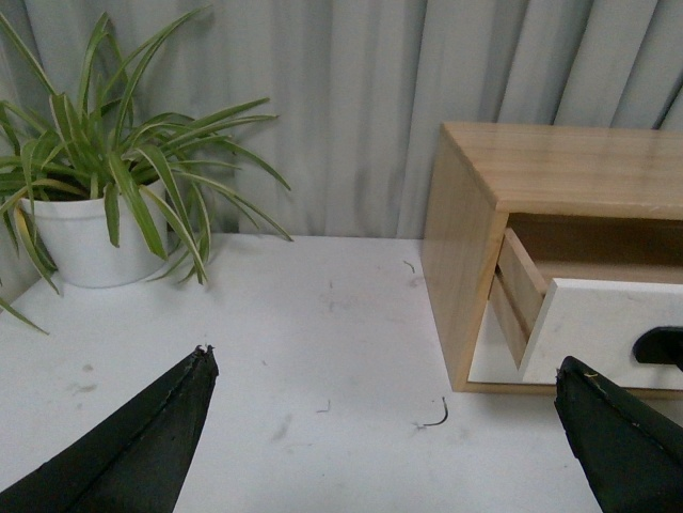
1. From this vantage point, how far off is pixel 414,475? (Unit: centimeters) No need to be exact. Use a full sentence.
The range from the camera to pixel 414,475 is 36 cm.
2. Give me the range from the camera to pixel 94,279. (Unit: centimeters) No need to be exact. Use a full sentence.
Relative to the camera, pixel 94,279 sits at a depth of 55 cm.
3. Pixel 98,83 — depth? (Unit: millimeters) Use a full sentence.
From the viewpoint of this photo, pixel 98,83 is 559 mm away.
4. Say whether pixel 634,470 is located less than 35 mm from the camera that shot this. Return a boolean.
False
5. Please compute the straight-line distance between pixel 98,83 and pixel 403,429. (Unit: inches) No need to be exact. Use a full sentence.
The segment joining pixel 98,83 and pixel 403,429 has a length of 22 in.
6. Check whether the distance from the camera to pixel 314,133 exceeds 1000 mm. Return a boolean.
False
